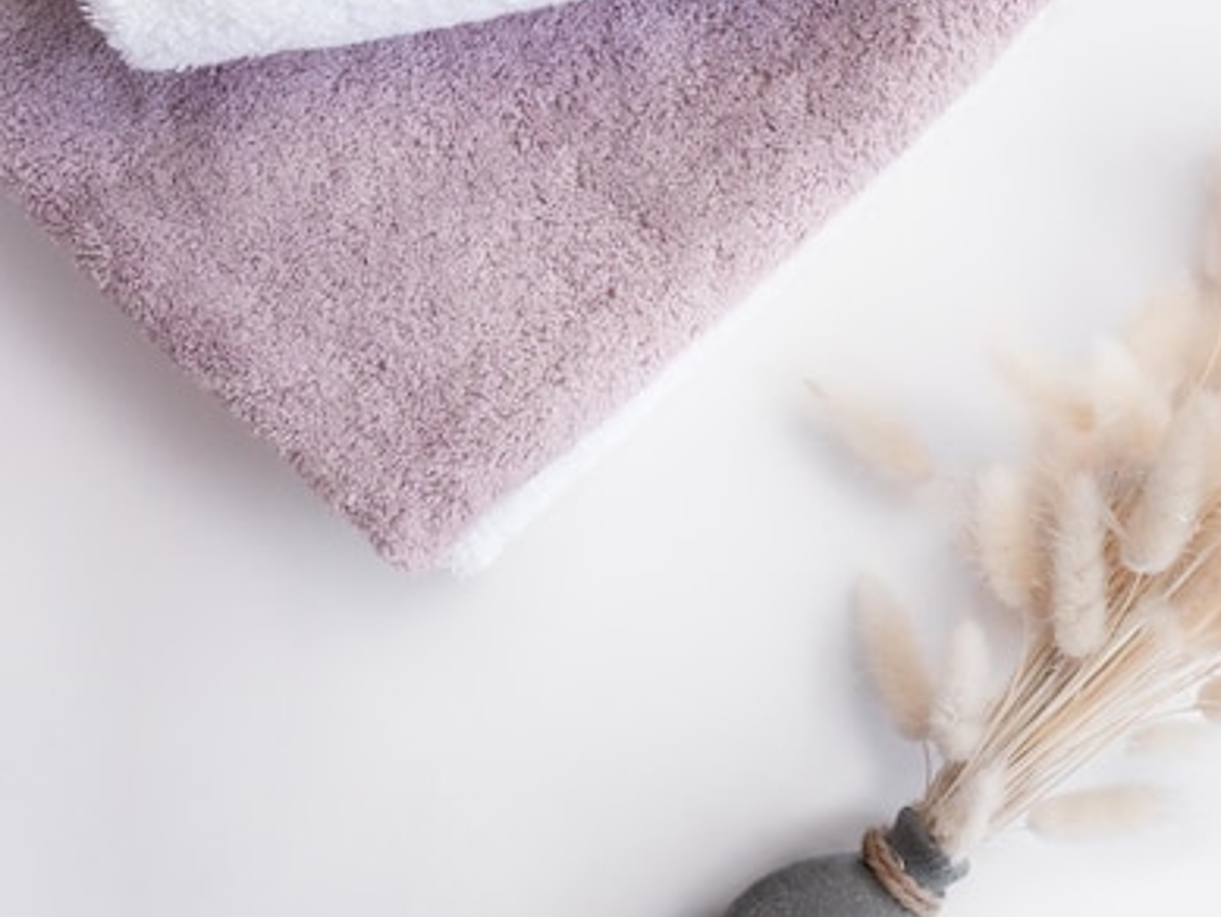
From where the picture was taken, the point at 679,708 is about 86.3 centimeters away.
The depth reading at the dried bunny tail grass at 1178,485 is 80.7 centimeters.
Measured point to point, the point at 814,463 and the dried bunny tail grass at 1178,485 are 11.5 centimeters apart.
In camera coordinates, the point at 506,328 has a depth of 80.6 centimeters.
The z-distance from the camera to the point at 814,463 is 87.2 centimeters.
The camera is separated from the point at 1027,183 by 88.1 centimeters.
